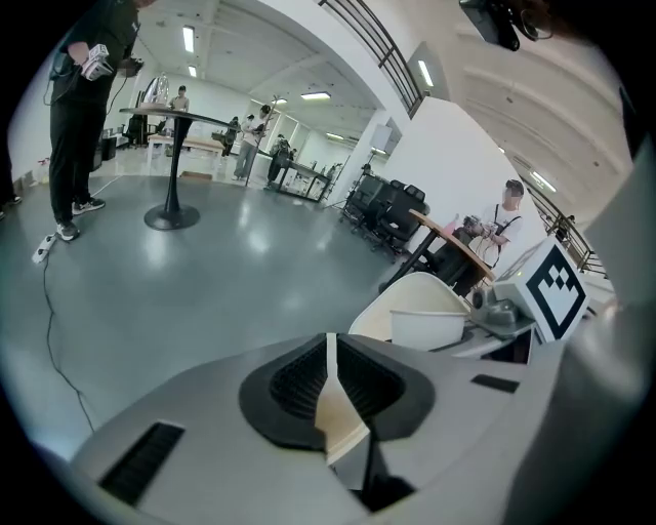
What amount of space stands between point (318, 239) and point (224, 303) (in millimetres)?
1146

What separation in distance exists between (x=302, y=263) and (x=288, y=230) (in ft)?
1.588

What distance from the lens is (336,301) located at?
101.5cm

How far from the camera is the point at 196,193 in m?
1.190

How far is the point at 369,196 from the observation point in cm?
253.2

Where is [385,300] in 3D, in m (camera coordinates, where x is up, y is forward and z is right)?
(-0.072, 0.274, 0.105)

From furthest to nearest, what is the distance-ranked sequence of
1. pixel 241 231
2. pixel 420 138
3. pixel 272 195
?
pixel 420 138 → pixel 272 195 → pixel 241 231

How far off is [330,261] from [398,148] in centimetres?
329.2

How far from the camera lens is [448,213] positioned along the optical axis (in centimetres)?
232.3

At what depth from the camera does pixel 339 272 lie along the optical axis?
132.0 cm

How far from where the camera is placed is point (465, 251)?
67.4cm

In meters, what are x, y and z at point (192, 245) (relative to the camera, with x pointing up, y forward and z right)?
(0.101, 0.752, -0.824)

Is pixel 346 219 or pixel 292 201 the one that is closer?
pixel 292 201

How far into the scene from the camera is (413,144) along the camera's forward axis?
101.45 inches

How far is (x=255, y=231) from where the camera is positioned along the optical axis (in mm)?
1191

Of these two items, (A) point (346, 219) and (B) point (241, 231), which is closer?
(B) point (241, 231)

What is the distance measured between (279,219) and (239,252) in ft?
2.431

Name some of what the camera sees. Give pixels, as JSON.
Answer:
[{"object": "tall round table", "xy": [174, 160]}]
